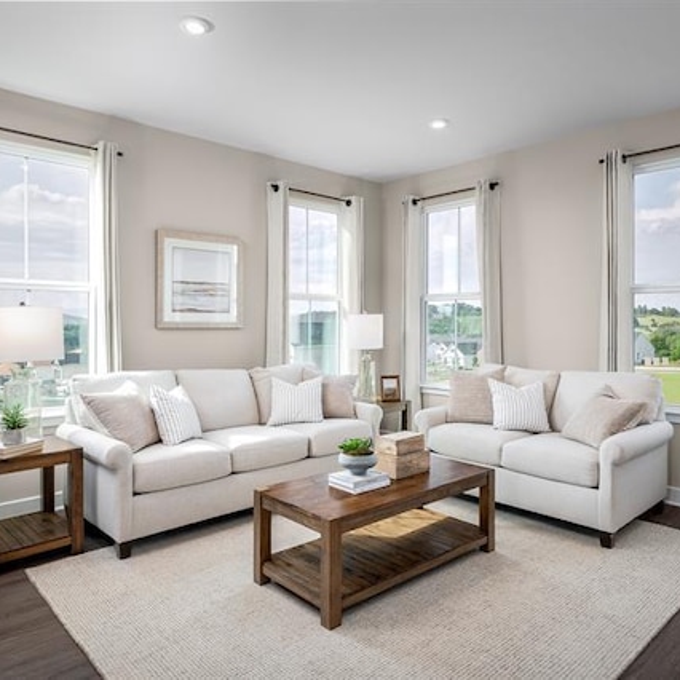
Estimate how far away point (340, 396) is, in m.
4.641
